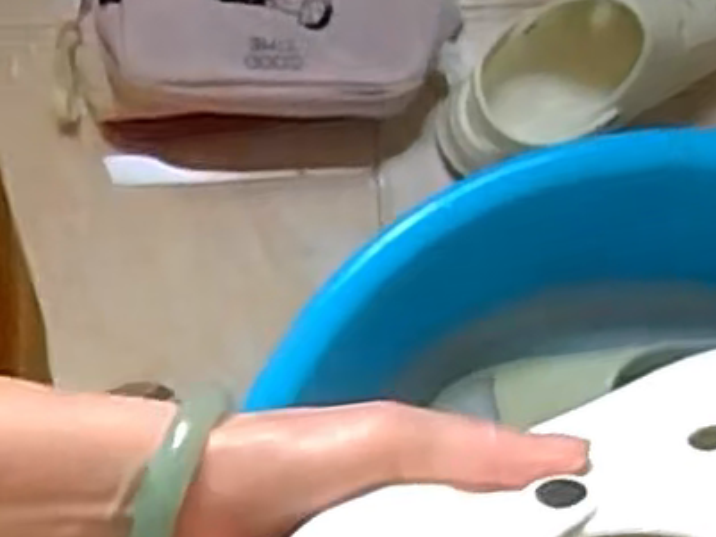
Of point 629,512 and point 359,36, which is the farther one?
point 359,36

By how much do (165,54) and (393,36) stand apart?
5.86 inches

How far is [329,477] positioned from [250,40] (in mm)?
483

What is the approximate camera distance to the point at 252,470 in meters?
0.356

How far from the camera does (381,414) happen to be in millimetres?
366

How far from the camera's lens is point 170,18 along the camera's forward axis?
2.575ft

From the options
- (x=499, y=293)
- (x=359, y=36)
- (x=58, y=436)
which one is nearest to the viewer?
(x=58, y=436)

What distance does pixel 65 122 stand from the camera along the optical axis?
2.779 ft

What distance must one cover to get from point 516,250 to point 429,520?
13.16 inches

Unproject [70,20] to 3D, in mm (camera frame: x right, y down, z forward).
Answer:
(-203, -175, 859)

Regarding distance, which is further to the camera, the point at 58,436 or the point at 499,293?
the point at 499,293

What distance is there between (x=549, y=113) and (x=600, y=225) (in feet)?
0.515

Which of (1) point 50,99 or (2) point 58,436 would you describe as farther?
(1) point 50,99

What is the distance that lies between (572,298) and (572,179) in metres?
0.107

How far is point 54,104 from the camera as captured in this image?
0.845m

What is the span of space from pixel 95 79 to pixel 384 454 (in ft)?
1.821

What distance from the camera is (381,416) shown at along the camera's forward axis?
36.6 centimetres

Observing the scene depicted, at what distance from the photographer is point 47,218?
2.708 feet

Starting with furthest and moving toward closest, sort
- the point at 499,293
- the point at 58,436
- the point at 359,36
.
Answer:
1. the point at 359,36
2. the point at 499,293
3. the point at 58,436

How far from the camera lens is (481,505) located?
35.8cm

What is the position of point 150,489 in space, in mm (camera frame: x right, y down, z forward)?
(-62, 66, 357)

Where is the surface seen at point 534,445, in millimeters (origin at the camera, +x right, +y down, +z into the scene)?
(54, 54, 368)

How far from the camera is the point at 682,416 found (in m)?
0.404
